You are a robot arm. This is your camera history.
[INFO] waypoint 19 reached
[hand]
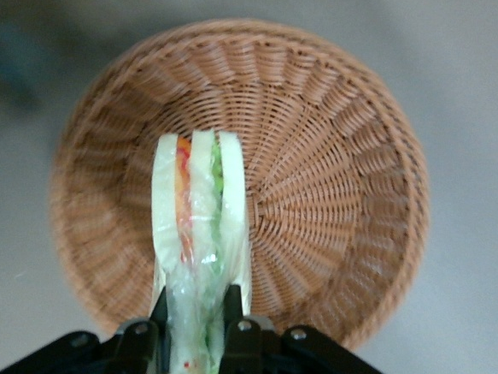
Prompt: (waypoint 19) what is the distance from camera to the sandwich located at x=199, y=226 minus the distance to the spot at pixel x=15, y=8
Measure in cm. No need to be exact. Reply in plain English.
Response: Close to -14 centimetres.

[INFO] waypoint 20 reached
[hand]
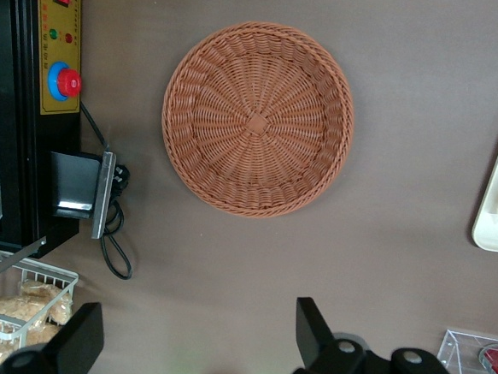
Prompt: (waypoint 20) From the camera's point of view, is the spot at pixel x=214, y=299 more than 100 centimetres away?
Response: nope

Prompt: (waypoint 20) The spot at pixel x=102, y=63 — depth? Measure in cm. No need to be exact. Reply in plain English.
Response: That's 56 centimetres.

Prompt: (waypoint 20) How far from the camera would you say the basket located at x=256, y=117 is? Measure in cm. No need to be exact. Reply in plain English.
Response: I'd say 54 centimetres.

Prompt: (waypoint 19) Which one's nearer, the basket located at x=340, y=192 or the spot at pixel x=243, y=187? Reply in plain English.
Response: Looks like the spot at pixel x=243, y=187.

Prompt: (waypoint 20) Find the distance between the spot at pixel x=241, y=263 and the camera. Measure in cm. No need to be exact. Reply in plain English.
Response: Estimated at 63 centimetres.

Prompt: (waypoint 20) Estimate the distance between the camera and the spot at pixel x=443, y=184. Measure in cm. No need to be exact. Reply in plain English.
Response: Depth: 56 centimetres.

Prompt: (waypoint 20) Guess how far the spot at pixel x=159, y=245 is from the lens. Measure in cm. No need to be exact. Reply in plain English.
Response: Estimated at 64 centimetres.

